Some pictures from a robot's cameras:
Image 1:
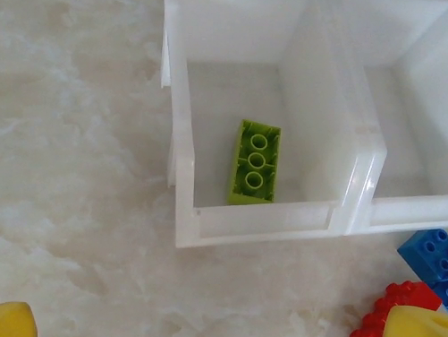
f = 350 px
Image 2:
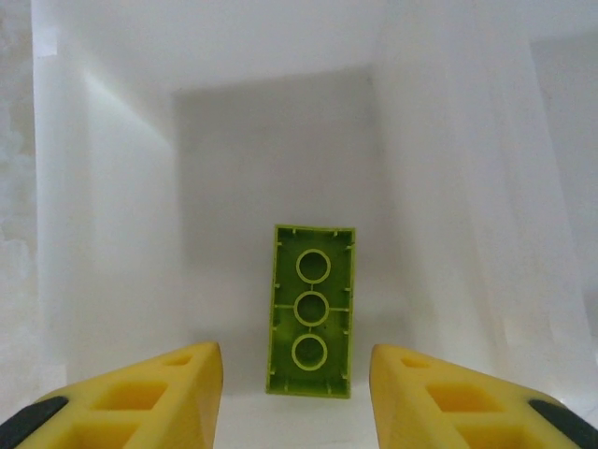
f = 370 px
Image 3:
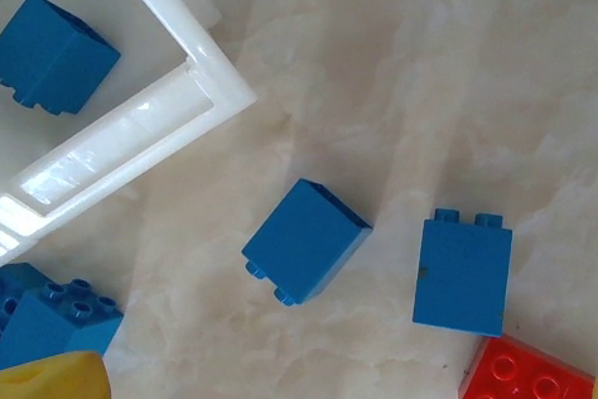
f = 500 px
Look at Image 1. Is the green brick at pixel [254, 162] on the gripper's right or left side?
Right.
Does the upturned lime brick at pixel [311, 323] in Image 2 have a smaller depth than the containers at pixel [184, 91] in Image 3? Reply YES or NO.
YES.
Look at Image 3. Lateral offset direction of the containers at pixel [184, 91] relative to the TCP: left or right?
Left.
